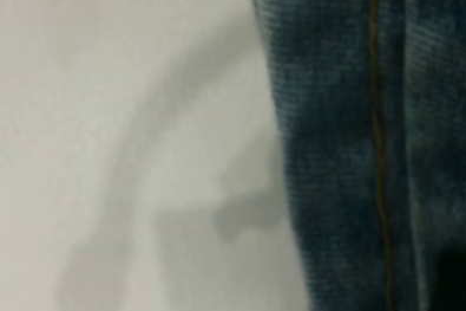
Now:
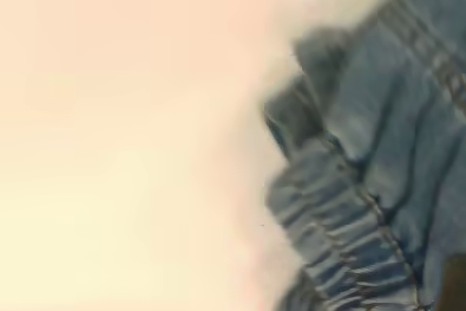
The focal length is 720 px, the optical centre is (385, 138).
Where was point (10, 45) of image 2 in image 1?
out of view
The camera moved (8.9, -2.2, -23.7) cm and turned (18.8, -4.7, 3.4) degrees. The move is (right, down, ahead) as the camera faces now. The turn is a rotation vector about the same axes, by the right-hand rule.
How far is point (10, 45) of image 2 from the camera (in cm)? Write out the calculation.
Match in image 1: out of view, so can't triangulate
Estimated depth: about 27.8 cm
